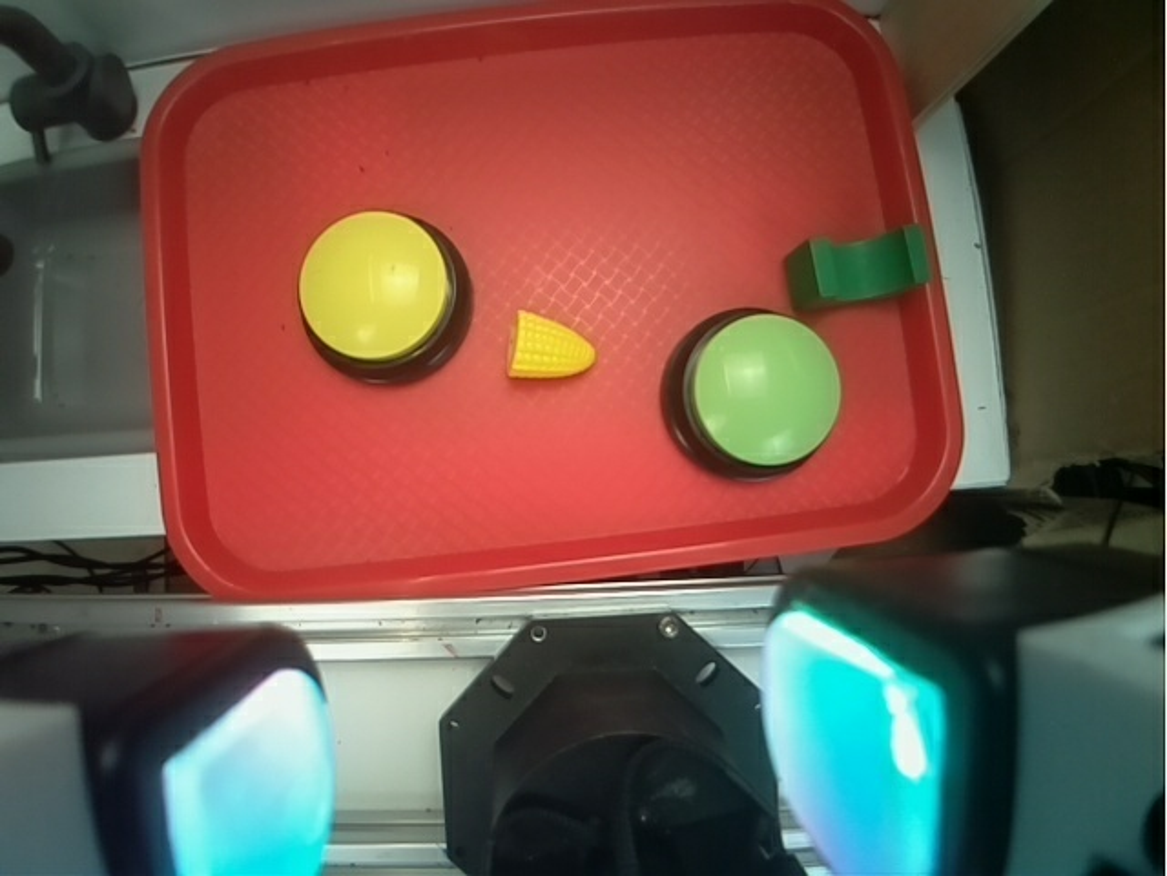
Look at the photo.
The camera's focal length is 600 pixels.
Q1. Is the dark green block seen at (856, 269)'s width under 2 centimeters? (Y/N)
A1. N

Q2. The dark green block seen at (856, 269) — real length in cm?
A2. 6.7 centimeters

Q3. Estimate the real-world distance between the metal rail seen at (549, 612) and the red tray seen at (602, 148). Report lengths in cm.
A3. 23.5 centimeters

Q4. Quick one: depth of the pale green dome button seen at (757, 387) in cm?
A4. 27.3 centimeters

